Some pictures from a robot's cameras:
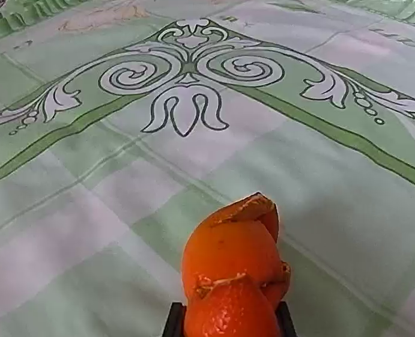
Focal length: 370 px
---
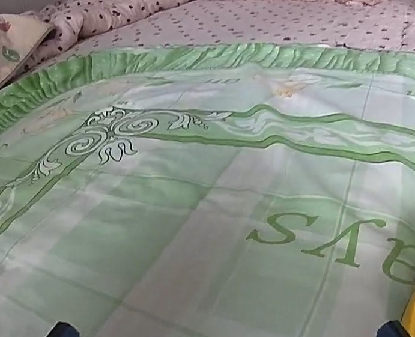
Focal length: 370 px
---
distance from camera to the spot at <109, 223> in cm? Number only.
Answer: 38.3
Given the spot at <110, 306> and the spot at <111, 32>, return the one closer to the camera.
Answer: spot at <110, 306>
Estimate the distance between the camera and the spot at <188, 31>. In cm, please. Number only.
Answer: 114.4
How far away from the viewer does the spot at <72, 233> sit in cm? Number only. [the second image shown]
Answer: 37.9
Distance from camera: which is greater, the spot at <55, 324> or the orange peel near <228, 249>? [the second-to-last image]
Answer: spot at <55, 324>
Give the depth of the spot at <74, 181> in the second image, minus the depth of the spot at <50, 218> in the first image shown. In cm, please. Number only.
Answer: 28.4
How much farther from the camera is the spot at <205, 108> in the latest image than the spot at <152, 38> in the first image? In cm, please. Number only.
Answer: 22.1
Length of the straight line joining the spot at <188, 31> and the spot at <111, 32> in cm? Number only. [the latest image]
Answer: 33.3
